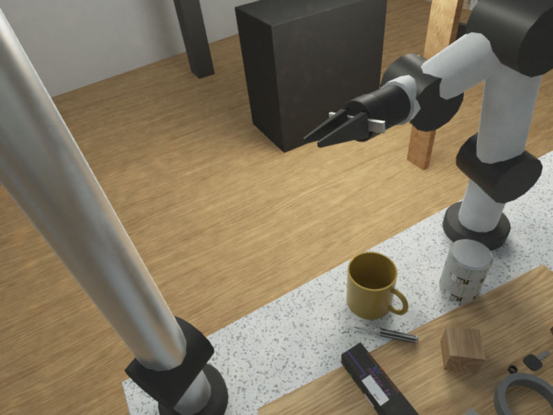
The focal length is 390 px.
Prompt: How far is it from the cube at (462, 350) over to the can at (465, 270)?
Response: 13.7 centimeters.

Prompt: The can at (465, 270) is less than 50 centimeters from camera, true? Answer yes or no.
Response: No.

Prompt: What's the distance from my viewpoint to the cube at (462, 350)?
Response: 63.8 centimeters.

Prompt: Find which of the point at (110, 170) and the mug at (372, 277) lies farther from the camera.
Response: The point at (110, 170).

Prompt: How far is the key at (535, 360) from me, looking through this camera?
Response: 66.2 centimeters.

Prompt: The point at (454, 162): how much farther than the point at (221, 384)?
Response: 145.2 centimeters.

Prompt: Between the point at (24, 297) and the point at (126, 197), how much farther out is the latter?
Response: 44.4 centimeters.

